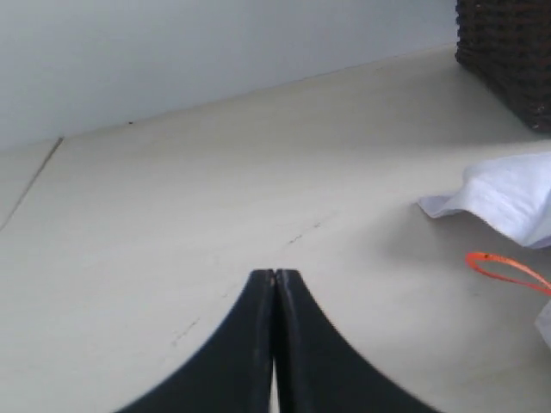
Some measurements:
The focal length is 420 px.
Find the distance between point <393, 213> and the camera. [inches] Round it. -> ~15 in
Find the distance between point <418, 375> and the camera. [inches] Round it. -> ~10 in
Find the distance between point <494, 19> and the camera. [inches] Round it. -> ~18 in
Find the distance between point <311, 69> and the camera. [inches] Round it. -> ~26 in
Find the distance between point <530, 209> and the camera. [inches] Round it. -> ~12 in
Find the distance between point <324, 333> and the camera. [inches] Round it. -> ~3 in
